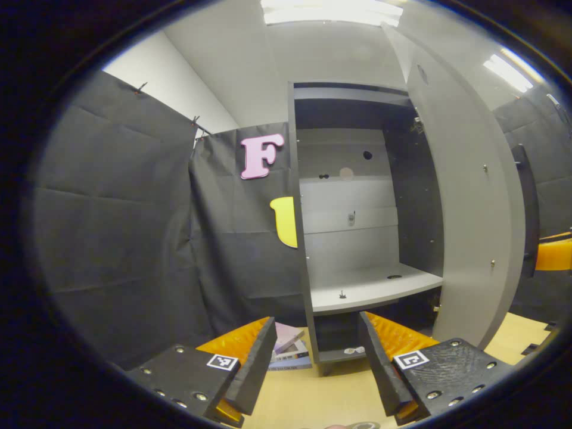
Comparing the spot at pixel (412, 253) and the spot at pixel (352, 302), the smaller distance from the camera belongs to the spot at pixel (352, 302).
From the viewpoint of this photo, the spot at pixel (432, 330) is 0.335 m away.
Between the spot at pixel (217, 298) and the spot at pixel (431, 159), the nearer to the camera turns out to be the spot at pixel (431, 159).
